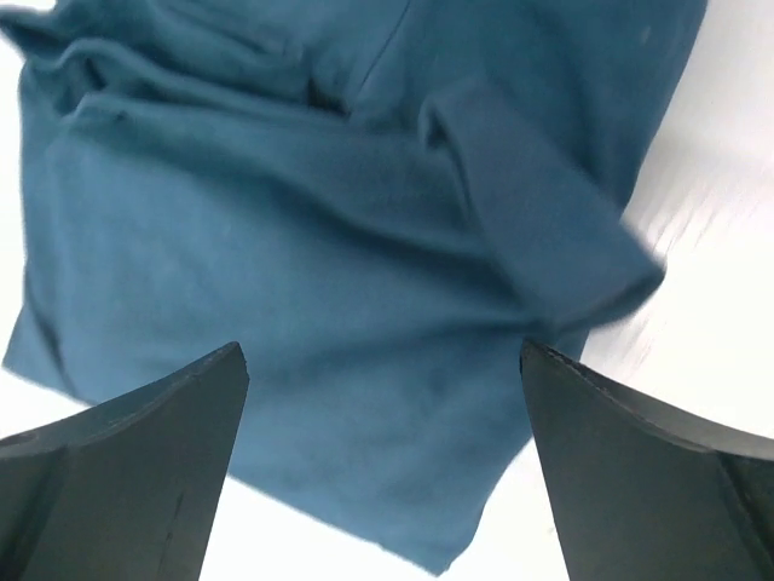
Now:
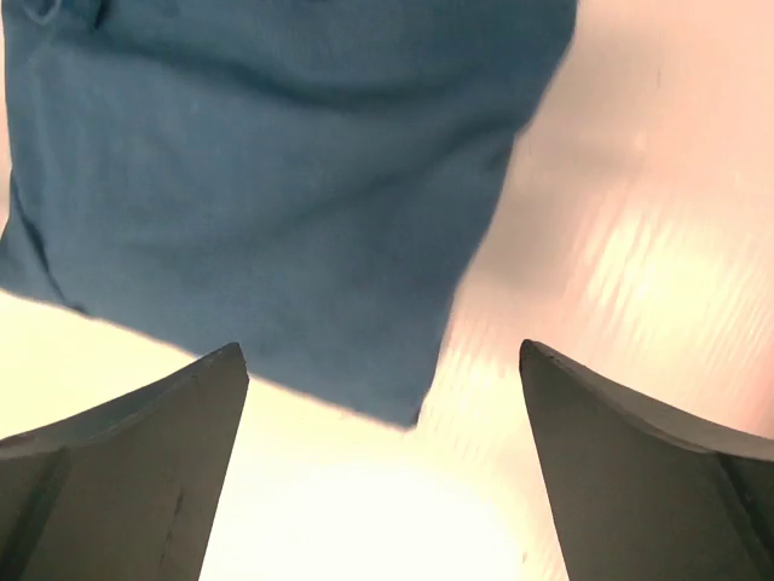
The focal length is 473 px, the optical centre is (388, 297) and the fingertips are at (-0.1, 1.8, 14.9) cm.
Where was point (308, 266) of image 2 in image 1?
[343, 410]
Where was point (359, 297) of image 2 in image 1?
[396, 450]
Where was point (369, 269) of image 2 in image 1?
[408, 424]
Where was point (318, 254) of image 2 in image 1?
[354, 399]
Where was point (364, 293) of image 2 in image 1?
[402, 447]
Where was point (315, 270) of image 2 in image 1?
[349, 414]
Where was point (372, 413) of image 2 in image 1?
[403, 554]
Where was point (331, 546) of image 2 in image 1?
out of view
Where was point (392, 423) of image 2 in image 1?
[423, 566]
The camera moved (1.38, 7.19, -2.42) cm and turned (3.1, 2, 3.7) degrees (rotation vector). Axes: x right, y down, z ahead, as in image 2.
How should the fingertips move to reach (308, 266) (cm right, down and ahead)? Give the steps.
Same point in image 1: (343, 410)
Lens distortion: small
With the camera's turn undone = (343, 410) rotated by (-3.1, -2, -3.7) degrees = (334, 441)
Parallax in y = 441 − 266 = 175 px
Pixels from centre = 441 − 297 = 144 px
Depth = (focal length × move down − pixels from centre × move ahead) ÷ parallax = (473 × 7.19 − 144 × (-2.42)) ÷ 175 = (3400.87 − (-348.48)) ÷ 175 = 3749.35 ÷ 175 = 21.4 cm
Right of the camera = (x − centre x) × depth ÷ focal length = (308 − 388) × 21.4 ÷ 473 = -3.6 cm
Down from the camera = (y − centre y) × depth ÷ focal length = (266 − 297) × 21.4 ÷ 473 = -1.4 cm
Offset = (right, down, depth) − fingertips = (-3.6, -1.4, 21.4) − (-0.1, 1.8, 14.9) = (-3.5, -3.2, 6.5) cm
Between the fingers? no
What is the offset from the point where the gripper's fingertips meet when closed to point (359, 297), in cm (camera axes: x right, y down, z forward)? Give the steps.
Same point in image 1: (396, 450)
Lens distortion: small
With the camera's turn undone = (396, 450) rotated by (-3.1, -2, -3.7) degrees = (390, 478)
Parallax in y = 478 − 297 = 181 px
Pixels from centre = 478 − 297 = 181 px
Depth = (focal length × move down − pixels from centre × move ahead) ÷ parallax = (473 × 7.19 − 181 × (-2.42)) ÷ 181 = (3400.87 − (-438.02)) ÷ 181 = 3838.89 ÷ 181 = 21.2 cm
Right of the camera = (x − centre x) × depth ÷ focal length = (359 − 388) × 21.2 ÷ 473 = -1.3 cm
Down from the camera = (y − centre y) × depth ÷ focal length = (297 − 297) × 21.2 ÷ 473 = 0.0 cm
Offset = (right, down, depth) − fingertips = (-1.3, 0.0, 21.2) − (-0.1, 1.8, 14.9) = (-1.2, -1.8, 6.3) cm
Between the fingers? no
